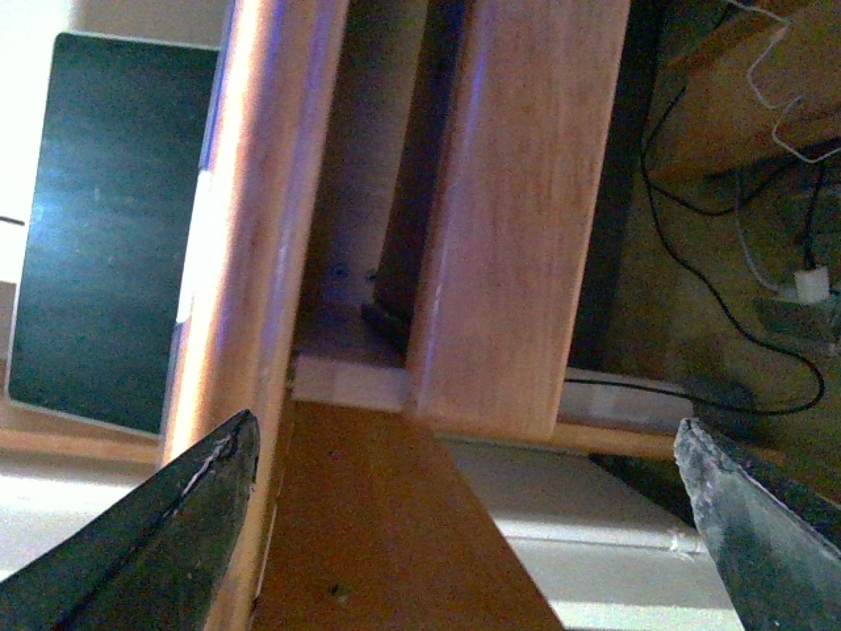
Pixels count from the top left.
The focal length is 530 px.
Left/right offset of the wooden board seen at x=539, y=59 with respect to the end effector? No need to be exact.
Right: 24 mm.
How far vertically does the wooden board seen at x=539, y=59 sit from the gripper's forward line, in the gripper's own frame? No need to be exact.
Up: 60 mm.
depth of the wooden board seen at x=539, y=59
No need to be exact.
142 mm.
